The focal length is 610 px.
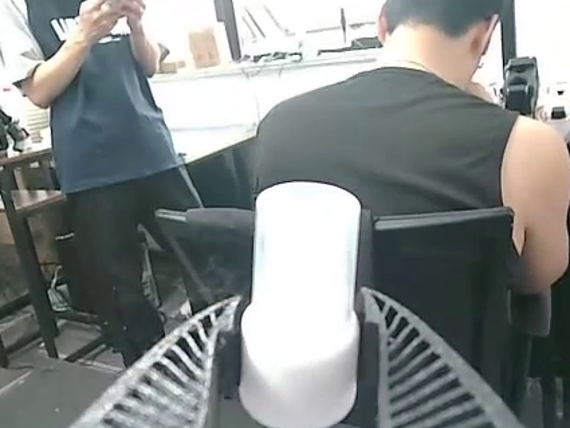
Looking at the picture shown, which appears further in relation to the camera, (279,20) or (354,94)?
(279,20)

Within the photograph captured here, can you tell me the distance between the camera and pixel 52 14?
1405 mm

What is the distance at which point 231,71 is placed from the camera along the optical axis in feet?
8.325

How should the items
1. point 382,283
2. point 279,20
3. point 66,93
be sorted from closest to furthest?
1. point 382,283
2. point 66,93
3. point 279,20

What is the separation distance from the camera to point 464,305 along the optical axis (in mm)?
731

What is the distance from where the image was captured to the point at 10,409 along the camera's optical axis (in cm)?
68.7

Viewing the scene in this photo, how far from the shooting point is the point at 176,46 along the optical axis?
282.9 cm

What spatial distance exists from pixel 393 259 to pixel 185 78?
6.972ft

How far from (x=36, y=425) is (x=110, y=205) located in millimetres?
964

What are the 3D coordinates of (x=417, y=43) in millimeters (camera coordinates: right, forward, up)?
(182, 822, 234)

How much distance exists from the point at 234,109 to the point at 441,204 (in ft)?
6.422

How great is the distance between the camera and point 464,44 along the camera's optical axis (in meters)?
0.821

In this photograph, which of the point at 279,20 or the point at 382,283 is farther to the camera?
the point at 279,20

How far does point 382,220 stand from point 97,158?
1.011 meters

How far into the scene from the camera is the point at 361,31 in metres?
2.306

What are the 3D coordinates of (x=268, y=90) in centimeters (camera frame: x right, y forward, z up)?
(-6.6, 249.6, 50.7)

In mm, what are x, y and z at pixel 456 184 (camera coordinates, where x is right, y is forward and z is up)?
(206, 719, 35)

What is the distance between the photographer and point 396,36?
2.760 feet

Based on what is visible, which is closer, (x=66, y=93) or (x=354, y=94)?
(x=354, y=94)

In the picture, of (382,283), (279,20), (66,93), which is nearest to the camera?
(382,283)

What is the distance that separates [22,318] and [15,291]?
17.5cm

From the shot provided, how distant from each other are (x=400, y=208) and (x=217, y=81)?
196.3cm

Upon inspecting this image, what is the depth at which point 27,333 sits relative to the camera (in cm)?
234.0
